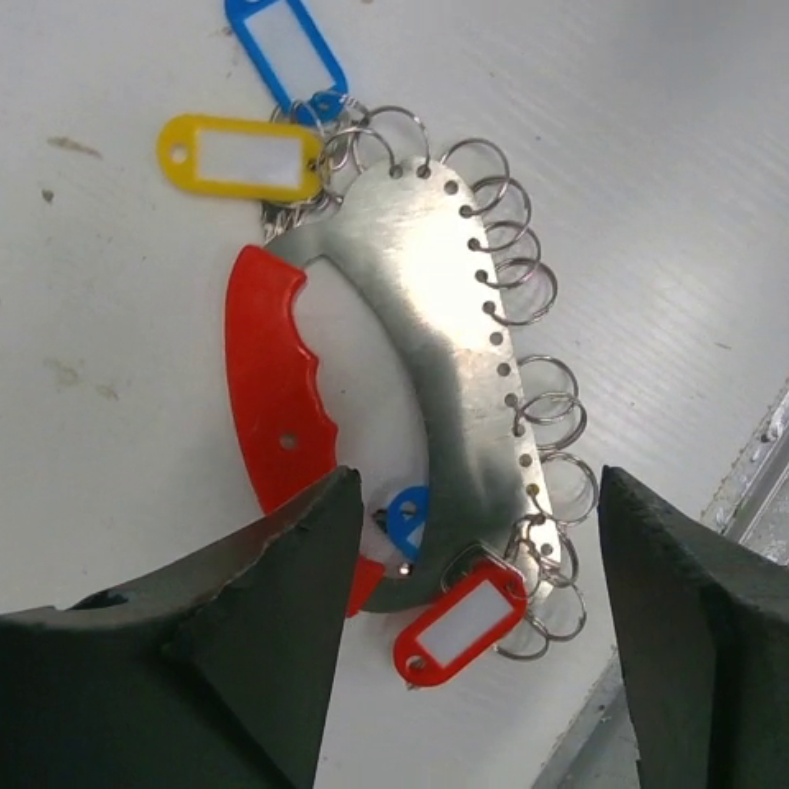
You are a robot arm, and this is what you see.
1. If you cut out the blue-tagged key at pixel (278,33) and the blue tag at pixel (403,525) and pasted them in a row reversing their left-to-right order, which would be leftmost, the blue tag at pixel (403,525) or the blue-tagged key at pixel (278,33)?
the blue tag
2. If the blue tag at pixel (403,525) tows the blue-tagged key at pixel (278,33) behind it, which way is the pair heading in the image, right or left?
right
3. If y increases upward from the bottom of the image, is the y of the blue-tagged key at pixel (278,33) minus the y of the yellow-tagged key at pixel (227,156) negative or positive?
positive
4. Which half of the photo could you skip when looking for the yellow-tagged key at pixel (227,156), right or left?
right
